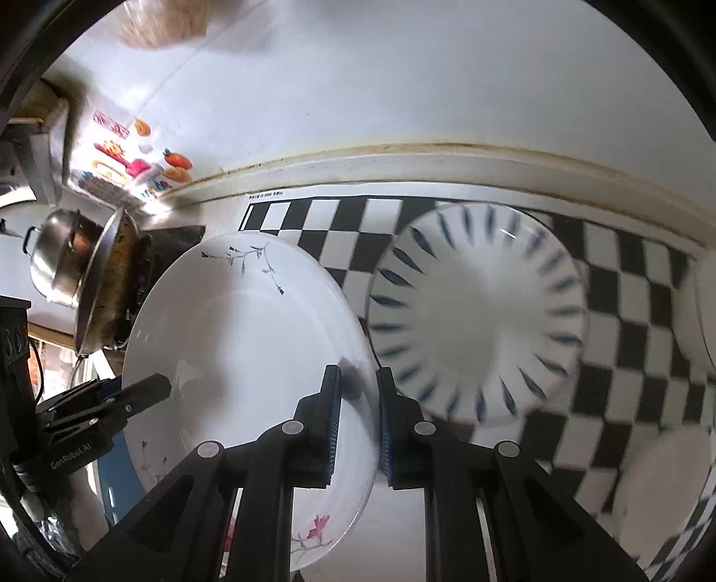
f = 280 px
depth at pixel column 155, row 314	17.3 centimeters
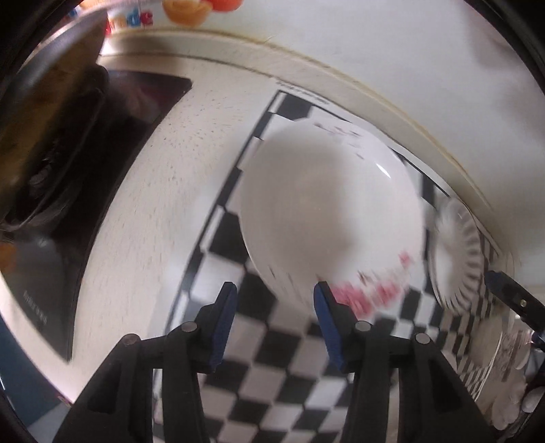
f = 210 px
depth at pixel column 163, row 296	15.8 centimeters
